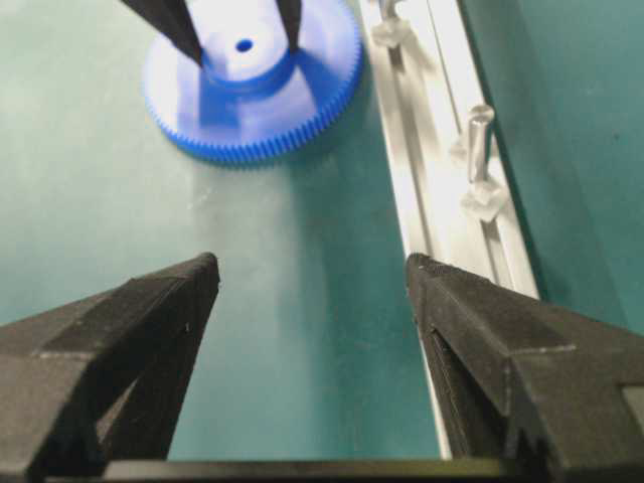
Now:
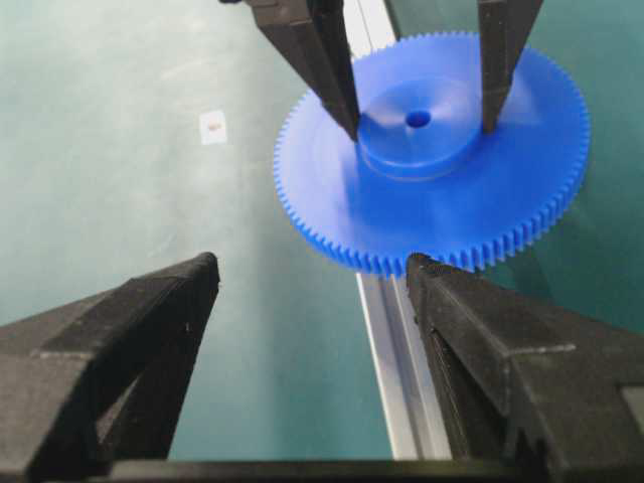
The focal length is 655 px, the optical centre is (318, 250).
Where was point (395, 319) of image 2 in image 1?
hidden
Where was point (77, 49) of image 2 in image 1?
out of view
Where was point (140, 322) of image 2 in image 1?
on the gripper
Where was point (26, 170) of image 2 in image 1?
[64, 128]
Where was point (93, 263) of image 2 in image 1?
[133, 228]
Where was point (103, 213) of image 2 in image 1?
[142, 177]
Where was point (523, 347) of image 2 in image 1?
on the gripper
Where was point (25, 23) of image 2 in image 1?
out of view
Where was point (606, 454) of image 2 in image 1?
on the gripper
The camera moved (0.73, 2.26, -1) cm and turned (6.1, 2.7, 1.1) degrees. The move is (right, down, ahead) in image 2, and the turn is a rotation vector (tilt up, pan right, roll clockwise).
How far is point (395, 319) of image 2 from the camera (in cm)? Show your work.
Match in image 1: hidden, so can't triangulate
Estimated depth ≈ 33.3 cm
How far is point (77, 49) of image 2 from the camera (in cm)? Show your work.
Match in image 1: out of view, so can't triangulate
Estimated depth ≈ 51.0 cm
